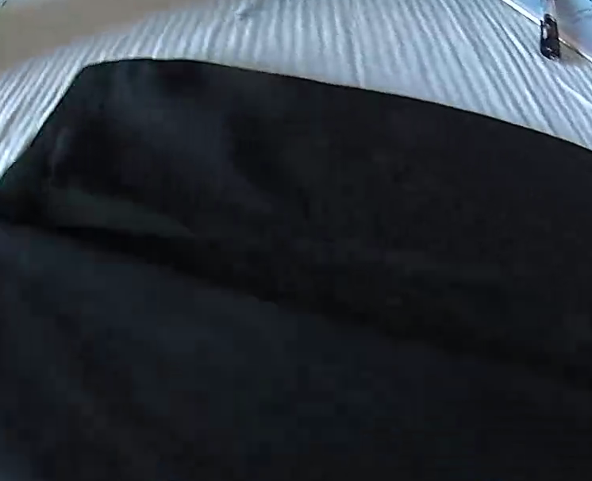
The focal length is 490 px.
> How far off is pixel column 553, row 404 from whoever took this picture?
14 cm.
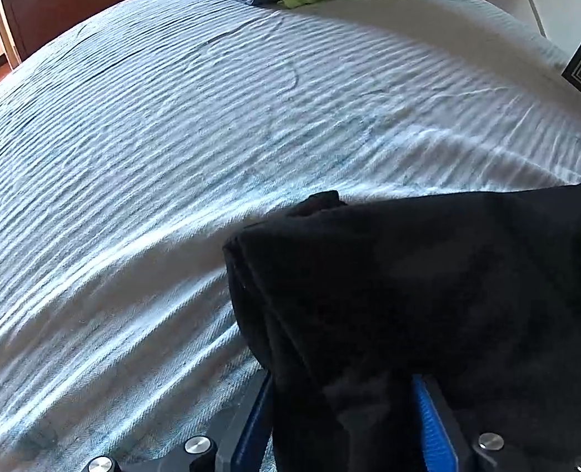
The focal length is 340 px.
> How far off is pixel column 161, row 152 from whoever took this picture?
19 cm.
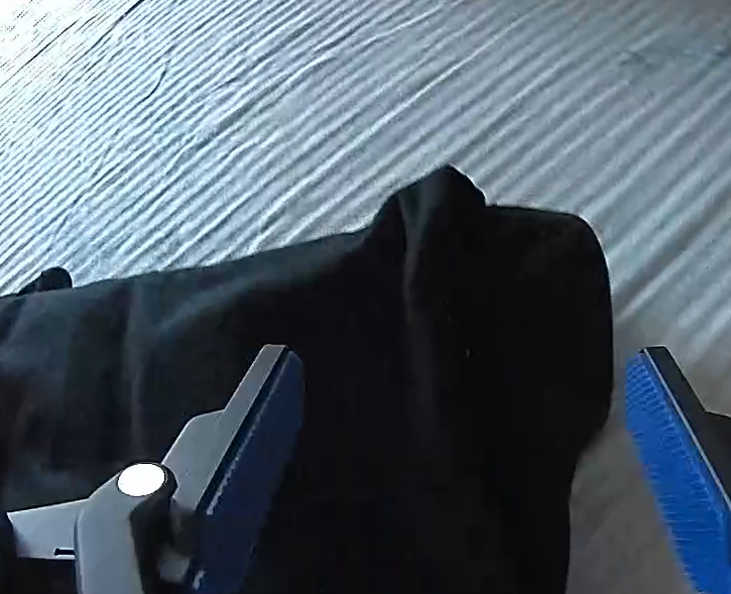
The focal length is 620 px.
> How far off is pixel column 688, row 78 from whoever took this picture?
21 cm.
